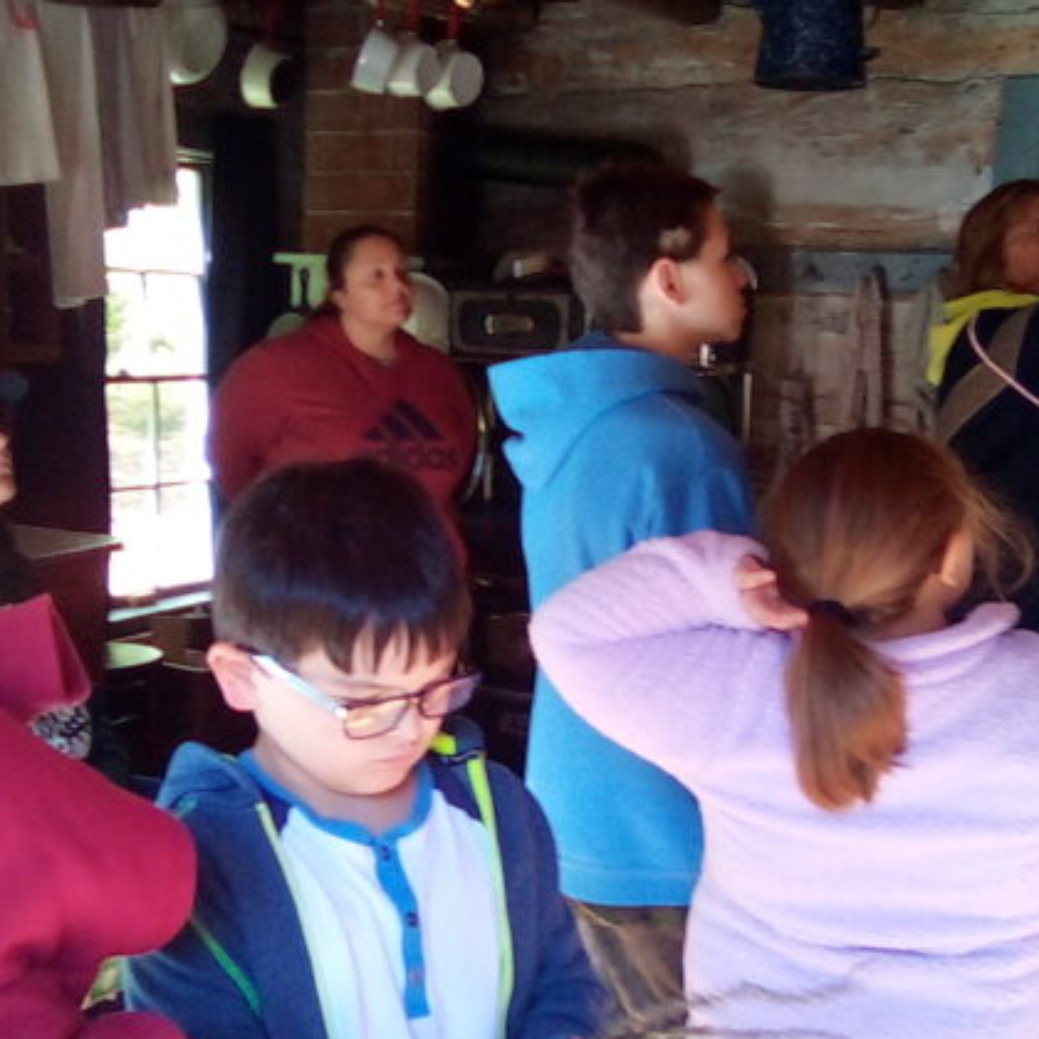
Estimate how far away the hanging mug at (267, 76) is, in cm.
427.7
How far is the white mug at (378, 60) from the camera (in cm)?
399.2
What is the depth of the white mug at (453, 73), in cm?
417.6
